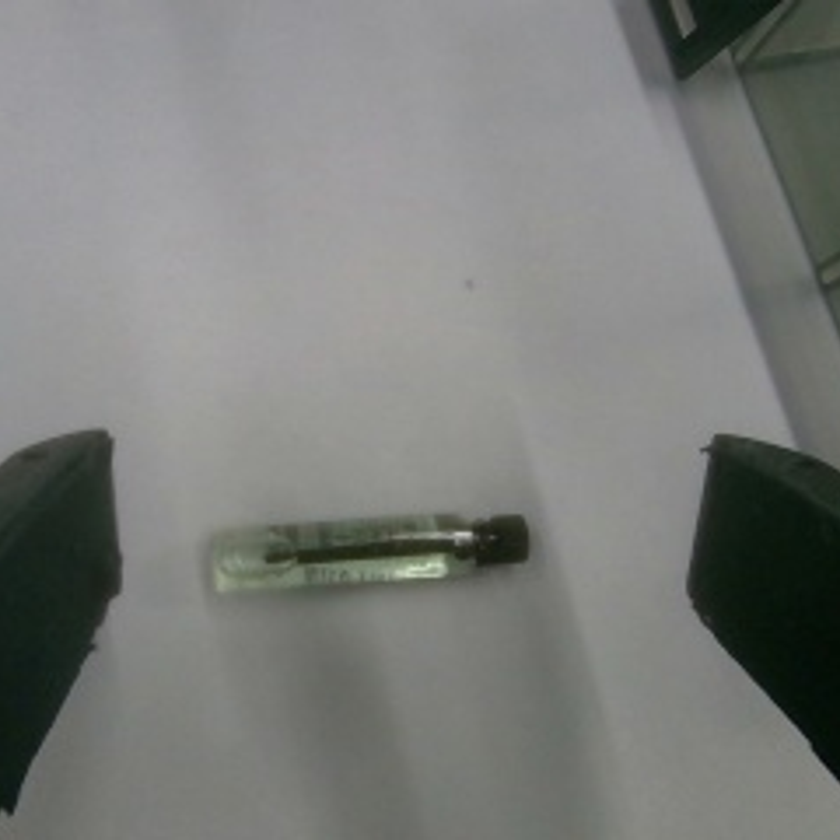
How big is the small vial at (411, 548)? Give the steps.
True size ≈ 5.2 cm
Edges: (211, 560), (526, 542)
Size in pixels = √((526 - 211)² + (560 - 542)²) = 316 px
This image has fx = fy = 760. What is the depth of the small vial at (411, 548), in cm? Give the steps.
Distance from the camera = focal length · true size / size in pixels = 760 · 5.2 / 316 = 12.5 cm
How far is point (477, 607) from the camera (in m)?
0.129
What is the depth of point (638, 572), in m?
0.132
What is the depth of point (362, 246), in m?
0.142
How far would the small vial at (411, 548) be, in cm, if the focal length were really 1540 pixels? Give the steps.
Distance from the camera = focal length · true size / size in pixels = 1540 · 5.2 / 316 = 25.3 cm
